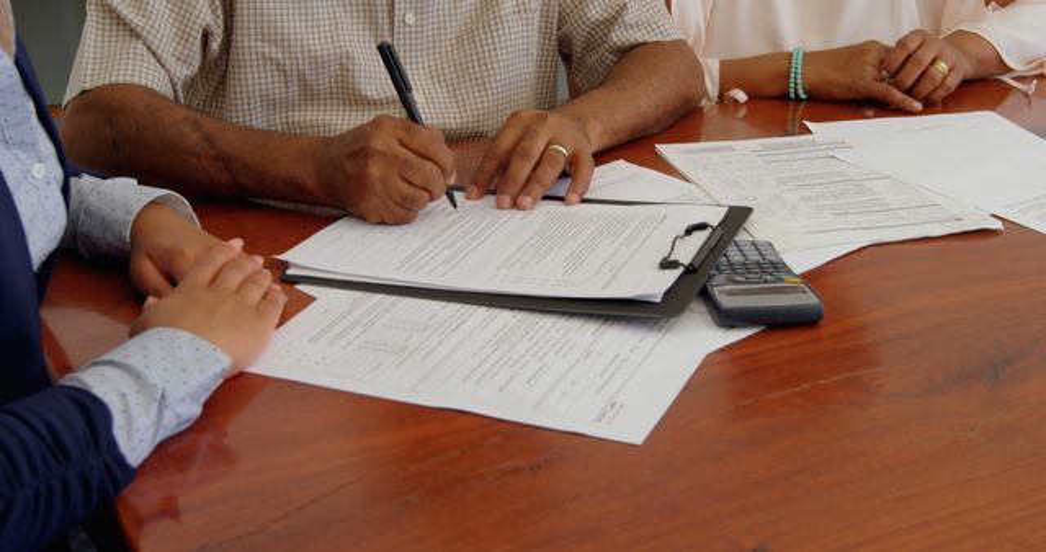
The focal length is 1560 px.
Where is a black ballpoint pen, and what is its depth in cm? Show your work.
Location: (406, 93)
Edge pixels: (383, 43), (456, 209)
Span in pixels = sqrt((456 - 383)^2 + (209 - 43)^2) = 181 px
Actual span ≈ 12.8 cm
Depth = focal length * actual span / span in pixels = 1560 * 12.8 / 181 = 110.3 cm
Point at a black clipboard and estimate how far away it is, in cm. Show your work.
Location: (576, 306)
Edge pixels: (285, 280), (710, 270)
Span in pixels = sqrt((710 - 285)^2 + (280 - 270)^2) = 425 px
Actual span ≈ 25.4 cm
Depth = focal length * actual span / span in pixels = 1560 * 25.4 / 425 = 93.2 cm
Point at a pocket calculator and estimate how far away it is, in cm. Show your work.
Location: (759, 288)
Edge pixels: (710, 273), (822, 309)
Span in pixels = sqrt((822 - 710)^2 + (309 - 273)^2) = 118 px
Actual span ≈ 7.0 cm
Depth = focal length * actual span / span in pixels = 1560 * 7.0 / 118 = 92.5 cm
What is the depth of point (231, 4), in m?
1.30
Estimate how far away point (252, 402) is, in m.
0.84
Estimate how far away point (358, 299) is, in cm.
94.9
